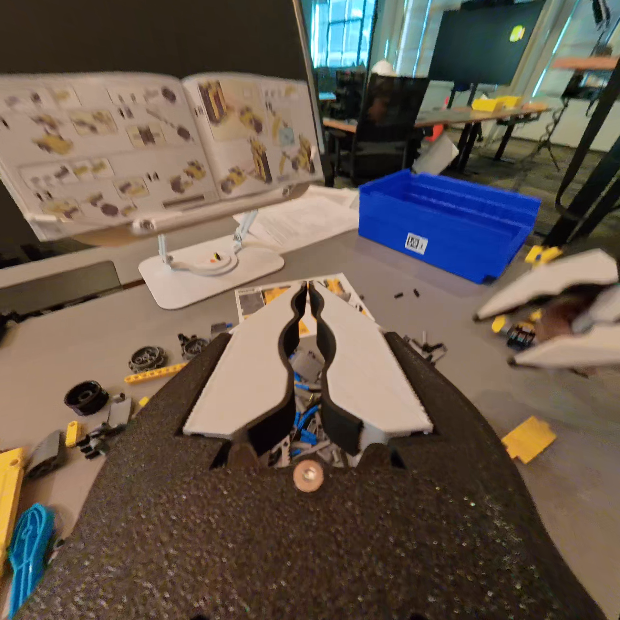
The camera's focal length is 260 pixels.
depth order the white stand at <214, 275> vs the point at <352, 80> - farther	The point at <352, 80>.
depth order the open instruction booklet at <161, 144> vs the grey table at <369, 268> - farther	The grey table.
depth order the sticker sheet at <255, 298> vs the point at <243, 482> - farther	The sticker sheet at <255, 298>.
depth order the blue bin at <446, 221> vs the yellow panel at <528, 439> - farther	The blue bin.
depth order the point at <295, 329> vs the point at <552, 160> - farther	The point at <552, 160>.
